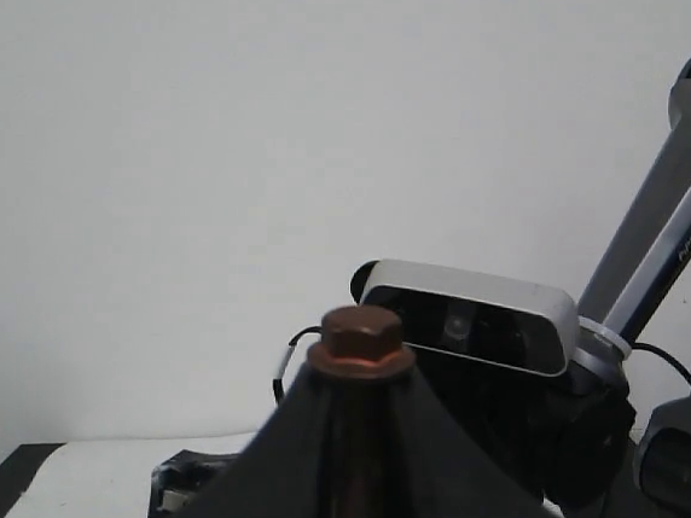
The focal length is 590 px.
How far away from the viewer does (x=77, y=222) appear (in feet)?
2.15

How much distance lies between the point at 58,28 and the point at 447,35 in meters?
0.38

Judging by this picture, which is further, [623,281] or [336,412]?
[623,281]

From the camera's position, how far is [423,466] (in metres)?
0.08

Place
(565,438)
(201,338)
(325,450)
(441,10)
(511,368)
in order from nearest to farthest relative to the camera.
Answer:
(325,450) → (511,368) → (565,438) → (441,10) → (201,338)

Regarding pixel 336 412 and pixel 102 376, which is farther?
pixel 102 376

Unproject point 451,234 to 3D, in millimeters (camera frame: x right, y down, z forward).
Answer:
(118, -27, 662)

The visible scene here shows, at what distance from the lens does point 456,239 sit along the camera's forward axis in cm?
66.3

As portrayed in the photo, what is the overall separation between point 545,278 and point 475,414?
48.1cm

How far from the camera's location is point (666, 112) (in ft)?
2.02

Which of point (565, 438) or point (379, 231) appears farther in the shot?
point (379, 231)

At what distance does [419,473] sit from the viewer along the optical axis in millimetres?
79

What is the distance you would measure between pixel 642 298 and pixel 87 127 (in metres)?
0.54

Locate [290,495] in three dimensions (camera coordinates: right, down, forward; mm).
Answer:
(-7, 28, 73)

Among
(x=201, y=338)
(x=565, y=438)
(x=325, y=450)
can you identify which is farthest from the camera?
(x=201, y=338)

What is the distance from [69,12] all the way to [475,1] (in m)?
0.39

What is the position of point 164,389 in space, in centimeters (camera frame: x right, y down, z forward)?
(-22.2, 16.0, 74.2)

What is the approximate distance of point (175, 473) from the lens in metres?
0.21

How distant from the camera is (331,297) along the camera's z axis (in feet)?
2.27

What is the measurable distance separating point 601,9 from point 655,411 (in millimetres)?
377

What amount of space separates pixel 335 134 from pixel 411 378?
1.735 feet

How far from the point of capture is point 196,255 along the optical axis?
2.204 ft

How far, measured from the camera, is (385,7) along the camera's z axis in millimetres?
564
